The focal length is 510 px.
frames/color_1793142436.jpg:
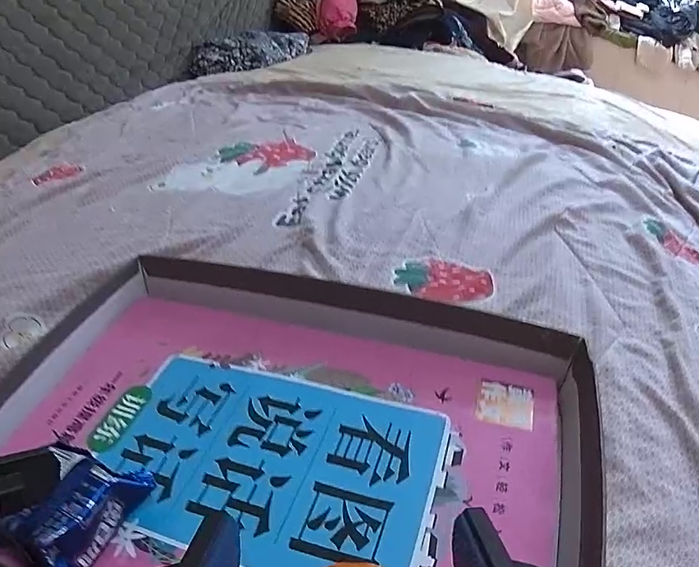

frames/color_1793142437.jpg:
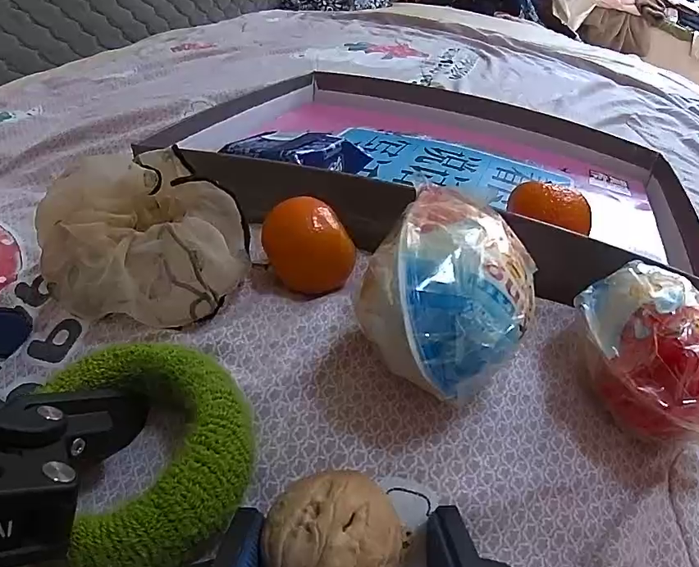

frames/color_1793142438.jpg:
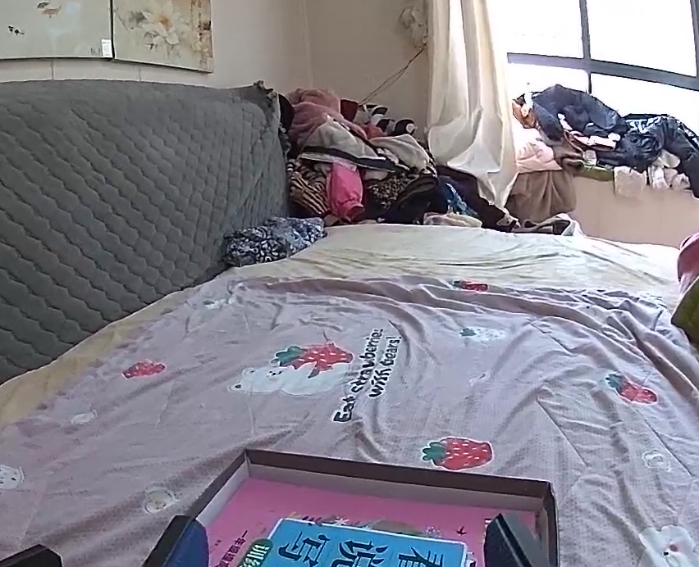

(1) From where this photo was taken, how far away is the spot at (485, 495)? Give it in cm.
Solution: 40.7 centimetres
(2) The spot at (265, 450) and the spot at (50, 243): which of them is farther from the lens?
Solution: the spot at (50, 243)
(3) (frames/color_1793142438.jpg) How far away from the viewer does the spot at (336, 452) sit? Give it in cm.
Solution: 51.2 centimetres
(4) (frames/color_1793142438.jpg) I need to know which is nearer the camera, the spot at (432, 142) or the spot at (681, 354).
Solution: the spot at (681, 354)
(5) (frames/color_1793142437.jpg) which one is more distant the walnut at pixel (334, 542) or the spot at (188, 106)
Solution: the spot at (188, 106)
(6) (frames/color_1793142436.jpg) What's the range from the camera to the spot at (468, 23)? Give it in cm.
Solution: 191.1 centimetres
